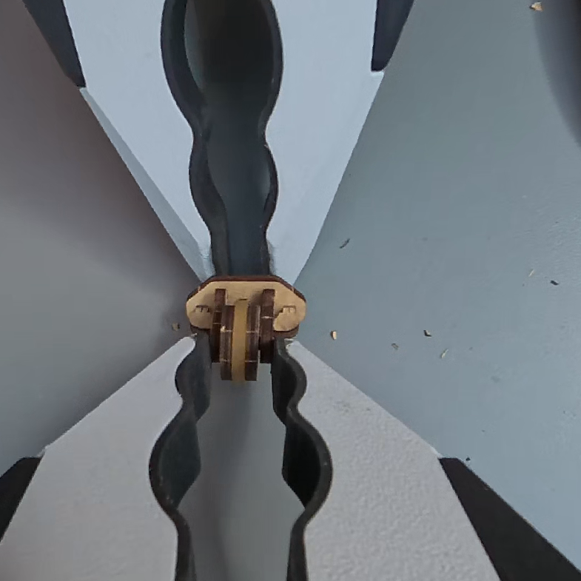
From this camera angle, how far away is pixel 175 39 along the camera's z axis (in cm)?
13.9

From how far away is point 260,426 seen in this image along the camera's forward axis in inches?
6.57

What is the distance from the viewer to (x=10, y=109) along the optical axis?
0.192 metres

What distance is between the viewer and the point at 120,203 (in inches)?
7.22

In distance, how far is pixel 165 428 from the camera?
0.096 meters

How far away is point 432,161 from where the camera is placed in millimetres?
181

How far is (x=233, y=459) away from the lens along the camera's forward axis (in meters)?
0.165

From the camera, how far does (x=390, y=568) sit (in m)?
0.072

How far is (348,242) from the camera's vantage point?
0.581 ft
